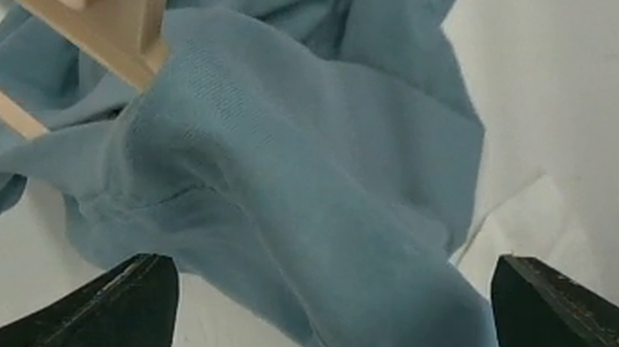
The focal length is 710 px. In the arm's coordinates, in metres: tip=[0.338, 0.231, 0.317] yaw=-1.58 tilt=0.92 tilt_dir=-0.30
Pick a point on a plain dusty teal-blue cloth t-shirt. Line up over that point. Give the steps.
Plain dusty teal-blue cloth t-shirt: at (299, 148)
Spot straight below the gripper: (163, 212)
Offset right in the image ≈ -0.008 m, after correcting for the viewing angle (in raw pixels, the point is right of the landing spot)
Offset up in the image ≈ 0.026 m
Image right, in the arm's axes = (cos(yaw), sin(yaw)) = (cos(-1.58), sin(-1.58)) = (-0.009, -1.000)
Image up, in the arm's axes = (-sin(yaw), cos(yaw)) = (1.000, -0.009)
Move = offset right × image right + offset up × image up = -0.008 × (-0.009, -1.000) + 0.026 × (1.000, -0.009) = (0.026, 0.008) m
Goal = tip + move = (0.338, 0.231) + (0.026, 0.008) = (0.364, 0.239) m
Length of the move = √(0.026² + 0.008²) = 0.027 m
Already lined up (within 0.02 m)? 0.027 ≥ 0.02, so no
